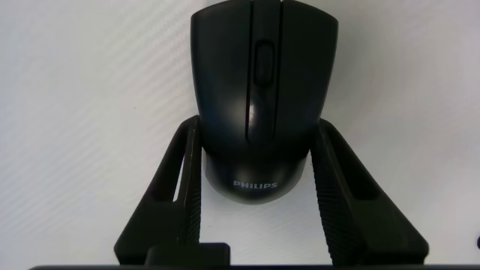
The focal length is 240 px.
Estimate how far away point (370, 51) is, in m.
0.120
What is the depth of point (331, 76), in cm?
12.6
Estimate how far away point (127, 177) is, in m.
0.157
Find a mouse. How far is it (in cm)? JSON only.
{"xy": [264, 40], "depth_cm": 9.2}
